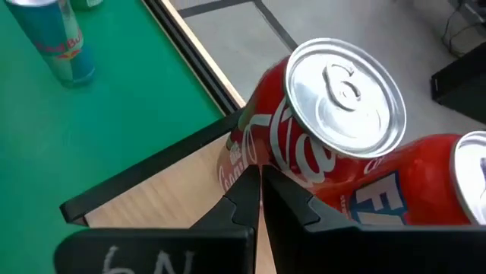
For my lab report, what is the width of the pull-tab lid at (343, 92) in cm? Return JSON. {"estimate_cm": 5.5}
how far away is the pull-tab lid at (343, 92) from the camera in this shot
Answer in cm. Return JSON. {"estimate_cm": 10.1}
Checking: how far is the red Coca-Cola can at (422, 189) from my camera right now in cm? Return JSON. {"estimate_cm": 10.4}
how far is it the pull-tab lid at (343, 92) to the red Coca-Cola can at (422, 189)
Answer in cm. Return JSON. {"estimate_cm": 5.3}
